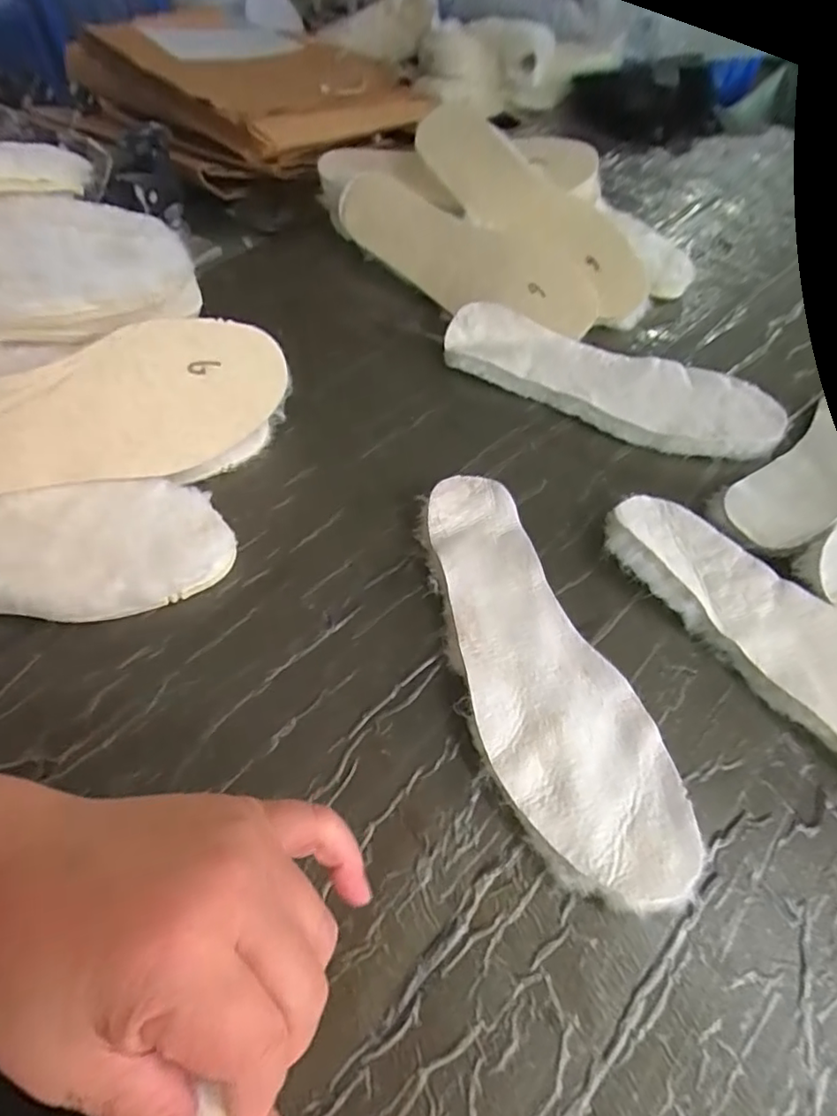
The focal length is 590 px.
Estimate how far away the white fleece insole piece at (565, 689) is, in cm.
35.3
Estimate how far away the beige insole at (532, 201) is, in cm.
57.0
